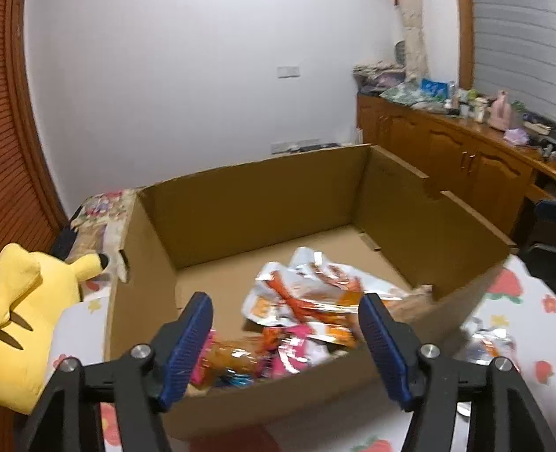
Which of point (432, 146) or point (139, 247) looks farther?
point (432, 146)

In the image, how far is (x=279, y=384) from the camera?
0.115 m

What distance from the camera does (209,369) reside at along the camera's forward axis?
0.675 feet

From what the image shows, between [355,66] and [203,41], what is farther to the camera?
[355,66]

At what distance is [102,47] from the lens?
1208 millimetres

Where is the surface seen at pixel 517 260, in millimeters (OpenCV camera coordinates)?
(371, 54, 293)

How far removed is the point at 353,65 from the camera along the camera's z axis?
182.9 cm

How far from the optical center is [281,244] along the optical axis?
36.9cm

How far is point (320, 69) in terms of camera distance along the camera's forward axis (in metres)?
1.790

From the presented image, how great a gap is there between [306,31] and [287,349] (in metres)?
2.062

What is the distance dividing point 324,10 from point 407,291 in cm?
209.2

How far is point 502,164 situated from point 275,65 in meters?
1.579

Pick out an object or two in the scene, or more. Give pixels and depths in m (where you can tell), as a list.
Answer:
- open cardboard box (254, 203): 0.325 m
- yellow plush toy (22, 317)
- clear brown packet (228, 357)
- pink packet (294, 352): 0.209 m

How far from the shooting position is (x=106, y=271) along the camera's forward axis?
68.5 cm

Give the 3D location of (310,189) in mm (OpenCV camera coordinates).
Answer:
(41, -46, 340)

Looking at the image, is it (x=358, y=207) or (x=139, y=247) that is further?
(x=358, y=207)

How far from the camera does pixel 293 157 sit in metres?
0.310

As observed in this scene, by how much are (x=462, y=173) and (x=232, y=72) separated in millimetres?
1593
